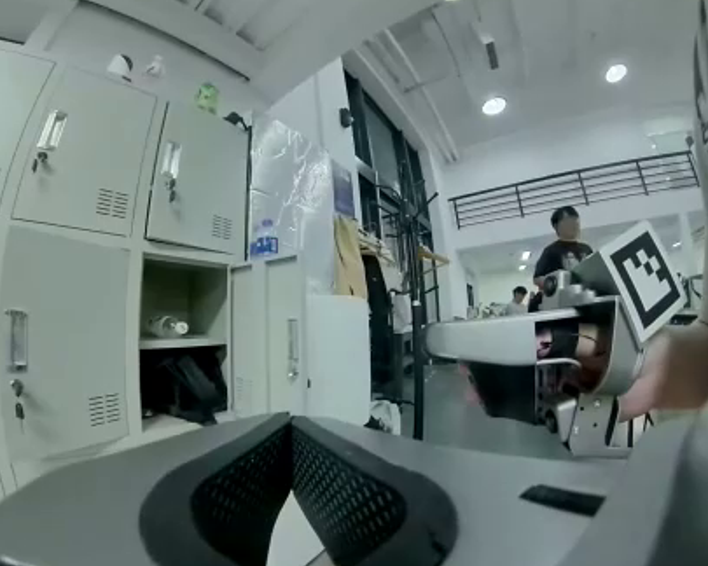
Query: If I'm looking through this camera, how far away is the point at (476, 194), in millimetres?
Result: About 5686 mm.
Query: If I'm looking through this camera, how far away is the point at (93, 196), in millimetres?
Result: About 371 mm.
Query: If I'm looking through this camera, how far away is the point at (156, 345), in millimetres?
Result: About 513 mm.
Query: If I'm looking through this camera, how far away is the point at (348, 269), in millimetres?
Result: About 1341 mm.
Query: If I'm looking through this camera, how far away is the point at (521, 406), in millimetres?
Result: About 185 mm.
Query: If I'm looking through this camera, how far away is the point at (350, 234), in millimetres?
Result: About 1445 mm.
